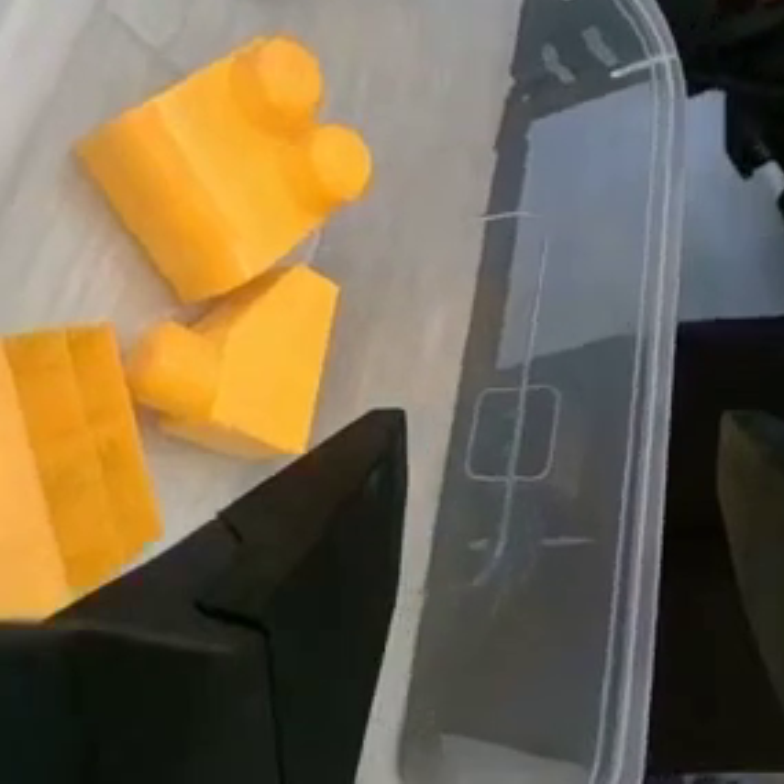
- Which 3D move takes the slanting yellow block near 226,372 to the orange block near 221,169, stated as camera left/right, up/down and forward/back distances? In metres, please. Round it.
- left by 0.00 meters, then up by 0.06 meters, then forward by 0.00 meters
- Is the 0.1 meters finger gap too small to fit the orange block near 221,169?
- no
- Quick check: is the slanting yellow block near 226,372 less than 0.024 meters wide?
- no
